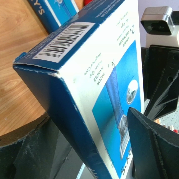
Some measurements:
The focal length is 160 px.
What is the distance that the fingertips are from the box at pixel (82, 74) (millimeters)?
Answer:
66 millimeters.
